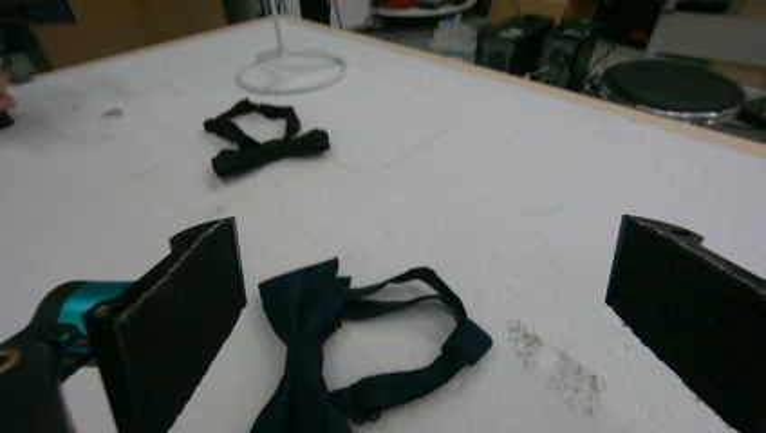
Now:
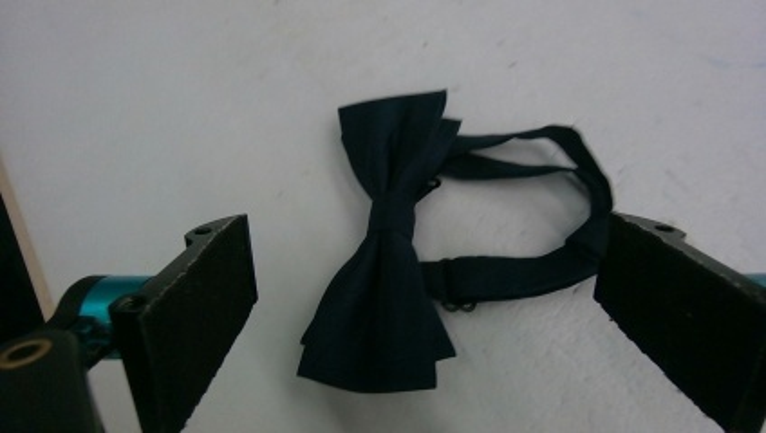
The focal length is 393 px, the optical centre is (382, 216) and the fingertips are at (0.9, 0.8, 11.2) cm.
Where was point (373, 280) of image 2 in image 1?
[290, 405]
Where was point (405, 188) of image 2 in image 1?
[312, 330]
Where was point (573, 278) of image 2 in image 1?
[450, 373]
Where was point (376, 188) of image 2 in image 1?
[290, 336]
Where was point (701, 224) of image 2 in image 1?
[539, 318]
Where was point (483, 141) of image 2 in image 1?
[368, 289]
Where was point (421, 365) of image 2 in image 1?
out of view
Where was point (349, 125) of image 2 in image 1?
[267, 294]
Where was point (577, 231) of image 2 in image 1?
[447, 340]
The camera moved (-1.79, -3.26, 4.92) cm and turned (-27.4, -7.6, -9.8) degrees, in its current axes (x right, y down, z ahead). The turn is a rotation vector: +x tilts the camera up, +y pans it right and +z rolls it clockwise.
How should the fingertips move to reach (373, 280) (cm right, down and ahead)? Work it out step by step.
Same point in image 1: (290, 405)
Lens distortion: small
Without the rotation = (290, 405) rotated by (27.4, 7.6, 9.8) degrees = (338, 191)
Shift in y = 191 - 280 = -89 px
Pixels from centre = 191 - 216 = -25 px
Depth = (focal length * move down - pixels from centre * move ahead) / shift = (393 * (-3.26) - (-25) * 4.92) / (-89) = (-1281.18 - (-123)) / (-89) = -1158.18 / (-89) = 13.0 cm
Right of the camera = (x - centre x) * depth / focal length = (373 - 382) * 13.0 / 393 = -0.3 cm
Down from the camera = (y - centre y) * depth / focal length = (280 - 216) * 13.0 / 393 = 2.1 cm
Offset = (right, down, depth) - fingertips = (-0.3, 2.1, 13.0) - (0.9, 0.8, 11.2) = (-1.2, 1.3, 1.8) cm
Between the fingers? maybe
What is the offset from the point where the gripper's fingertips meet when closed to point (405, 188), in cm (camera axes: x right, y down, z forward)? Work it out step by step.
Same point in image 1: (312, 330)
Lens distortion: small
Without the rotation = (312, 330) rotated by (27.4, 7.6, 9.8) degrees = (365, 130)
Shift in y = 130 - 188 = -58 px
Pixels from centre = 130 - 216 = -86 px
Depth = (focal length * move down - pixels from centre * move ahead) / shift = (393 * (-3.26) - (-86) * 4.92) / (-58) = (-1281.18 - (-423.12)) / (-58) = -858.06 / (-58) = 14.8 cm
Right of the camera = (x - centre x) * depth / focal length = (405 - 382) * 14.8 / 393 = 0.9 cm
Down from the camera = (y - centre y) * depth / focal length = (188 - 216) * 14.8 / 393 = -1.1 cm
Offset = (right, down, depth) - fingertips = (0.9, -1.1, 14.8) - (0.9, 0.8, 11.2) = (0.0, -1.9, 3.6) cm
Between the fingers? no
